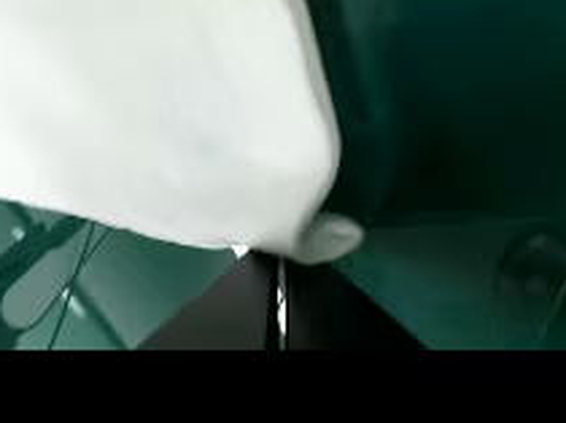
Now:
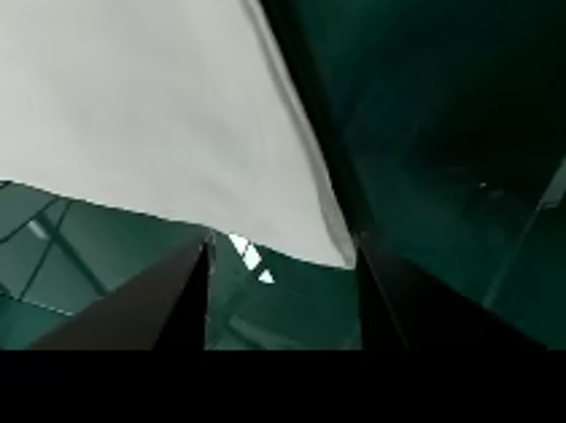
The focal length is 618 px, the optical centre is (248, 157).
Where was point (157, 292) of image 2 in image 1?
on the gripper
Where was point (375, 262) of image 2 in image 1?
on the gripper
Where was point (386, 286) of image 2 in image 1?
on the gripper
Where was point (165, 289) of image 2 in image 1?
on the gripper
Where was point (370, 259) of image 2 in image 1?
on the gripper
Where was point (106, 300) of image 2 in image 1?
on the gripper
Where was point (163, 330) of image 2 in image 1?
on the gripper
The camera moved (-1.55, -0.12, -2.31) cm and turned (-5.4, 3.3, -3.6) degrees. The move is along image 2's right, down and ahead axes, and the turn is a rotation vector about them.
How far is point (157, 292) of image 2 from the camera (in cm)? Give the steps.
In image 1: it moves with the camera, so can't triangulate
Estimated depth ≈ 12.7 cm
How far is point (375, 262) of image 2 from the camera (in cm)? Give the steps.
In image 1: it moves with the camera, so can't triangulate
Estimated depth ≈ 15.0 cm
